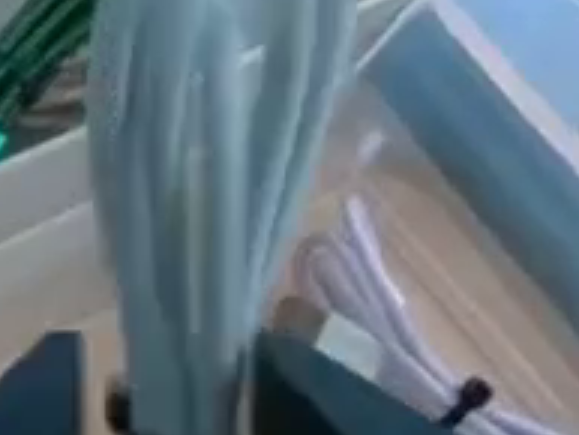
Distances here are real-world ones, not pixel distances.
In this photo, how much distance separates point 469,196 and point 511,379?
0.173 feet

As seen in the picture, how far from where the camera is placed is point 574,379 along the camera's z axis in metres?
0.268

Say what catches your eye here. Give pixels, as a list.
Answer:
- pale grey bundled USB cable [205, 112]

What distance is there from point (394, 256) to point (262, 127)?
6.80 inches

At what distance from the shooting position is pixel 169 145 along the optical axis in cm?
10.4

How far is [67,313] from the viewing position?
0.252m

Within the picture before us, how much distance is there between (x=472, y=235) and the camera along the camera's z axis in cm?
28.5

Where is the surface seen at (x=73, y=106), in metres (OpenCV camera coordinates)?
(-0.058, -0.030, 0.256)

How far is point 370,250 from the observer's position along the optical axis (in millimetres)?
261

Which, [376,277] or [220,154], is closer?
[220,154]

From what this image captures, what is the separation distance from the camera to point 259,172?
4.21 inches

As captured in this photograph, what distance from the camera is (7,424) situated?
0.077 metres

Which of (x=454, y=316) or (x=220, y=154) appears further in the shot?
(x=454, y=316)

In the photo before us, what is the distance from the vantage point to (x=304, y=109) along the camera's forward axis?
0.112 meters

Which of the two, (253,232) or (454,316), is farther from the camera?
(454,316)

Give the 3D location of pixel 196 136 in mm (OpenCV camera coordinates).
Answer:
(-10, -9, 104)

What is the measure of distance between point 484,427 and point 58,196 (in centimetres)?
11.8
